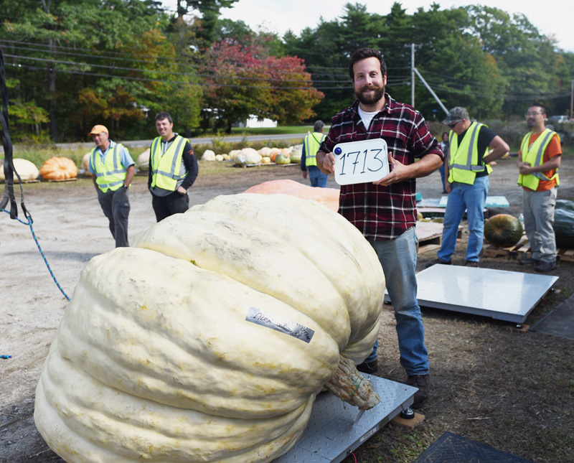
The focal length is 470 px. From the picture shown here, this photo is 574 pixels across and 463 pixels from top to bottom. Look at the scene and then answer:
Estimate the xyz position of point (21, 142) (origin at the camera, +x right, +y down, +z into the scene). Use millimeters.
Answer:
(-17017, -5695, 29938)

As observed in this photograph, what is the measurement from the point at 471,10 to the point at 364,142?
3151 inches

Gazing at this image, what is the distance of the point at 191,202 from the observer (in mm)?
11406

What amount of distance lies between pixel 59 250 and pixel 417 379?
20.6 ft

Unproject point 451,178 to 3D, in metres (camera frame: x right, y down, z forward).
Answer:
(2.13, -0.69, 6.05)

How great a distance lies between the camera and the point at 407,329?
9.36 ft

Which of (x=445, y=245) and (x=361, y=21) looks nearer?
(x=445, y=245)

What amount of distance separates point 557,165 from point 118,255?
5.41 meters

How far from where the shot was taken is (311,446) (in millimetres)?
2268

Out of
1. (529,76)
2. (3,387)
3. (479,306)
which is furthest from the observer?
(529,76)

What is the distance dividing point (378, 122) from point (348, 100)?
53253 mm

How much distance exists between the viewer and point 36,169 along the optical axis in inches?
651

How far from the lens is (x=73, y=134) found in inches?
1494

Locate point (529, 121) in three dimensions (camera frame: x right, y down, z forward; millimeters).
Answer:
(3024, -1371, 5840)

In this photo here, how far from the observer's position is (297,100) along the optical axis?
41844mm

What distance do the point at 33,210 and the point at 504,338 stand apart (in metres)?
10.9

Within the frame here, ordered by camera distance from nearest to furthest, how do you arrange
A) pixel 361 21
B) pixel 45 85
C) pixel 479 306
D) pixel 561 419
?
pixel 561 419
pixel 479 306
pixel 45 85
pixel 361 21

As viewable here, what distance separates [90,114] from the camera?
34.9 meters

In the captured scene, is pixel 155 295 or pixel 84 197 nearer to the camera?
pixel 155 295

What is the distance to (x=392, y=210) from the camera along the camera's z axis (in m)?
2.79

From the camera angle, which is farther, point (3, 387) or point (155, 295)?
point (3, 387)

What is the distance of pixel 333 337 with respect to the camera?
6.54 feet

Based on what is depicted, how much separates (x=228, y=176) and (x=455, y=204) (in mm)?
12515
